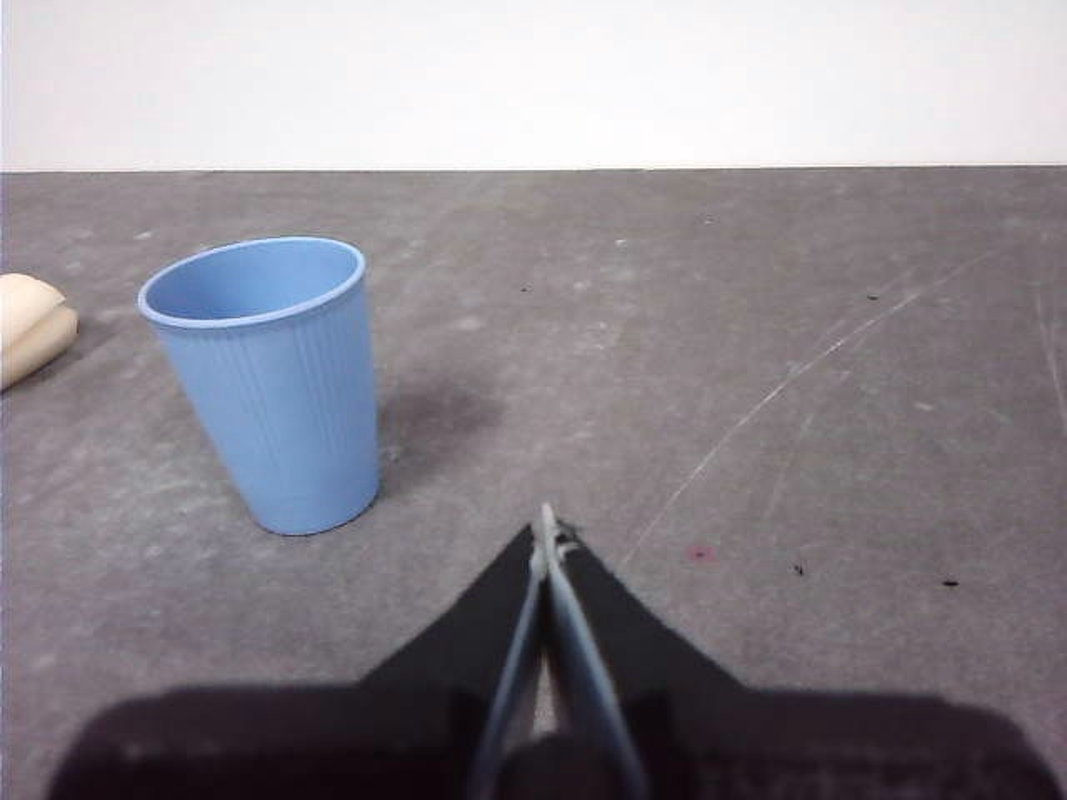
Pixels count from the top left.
The cup @ <260, 325> — how wide is it in reality?
Around 6.8cm.
